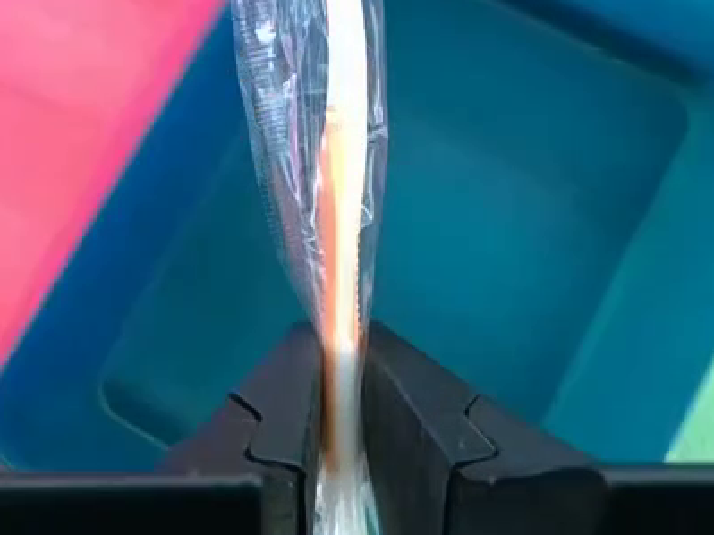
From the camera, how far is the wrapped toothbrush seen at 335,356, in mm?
97
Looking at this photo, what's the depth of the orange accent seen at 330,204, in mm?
107
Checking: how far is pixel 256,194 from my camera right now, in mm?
244
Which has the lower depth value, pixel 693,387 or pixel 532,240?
pixel 693,387
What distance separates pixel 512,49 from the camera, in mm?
255
